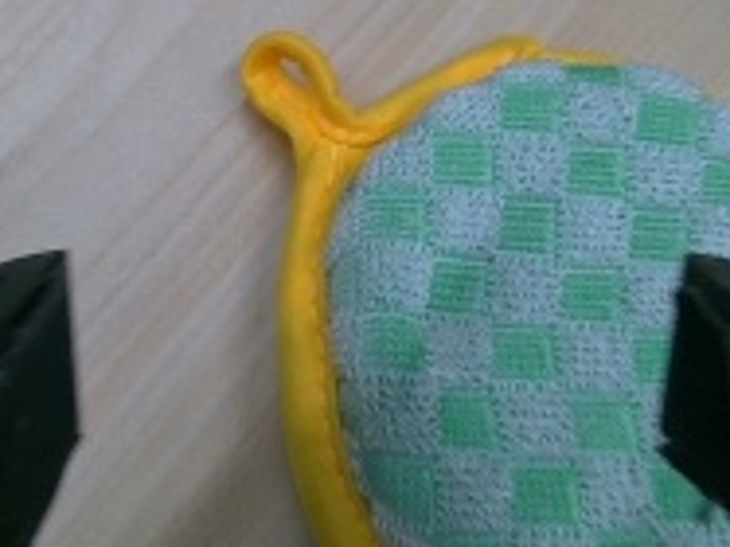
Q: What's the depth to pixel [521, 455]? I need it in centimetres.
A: about 14cm
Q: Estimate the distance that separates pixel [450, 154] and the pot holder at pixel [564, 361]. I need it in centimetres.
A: about 4cm
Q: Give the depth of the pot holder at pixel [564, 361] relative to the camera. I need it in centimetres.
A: about 14cm
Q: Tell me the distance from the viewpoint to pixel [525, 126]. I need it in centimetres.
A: about 15cm
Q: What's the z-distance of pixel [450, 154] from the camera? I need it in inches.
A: about 6in
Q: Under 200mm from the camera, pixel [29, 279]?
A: yes
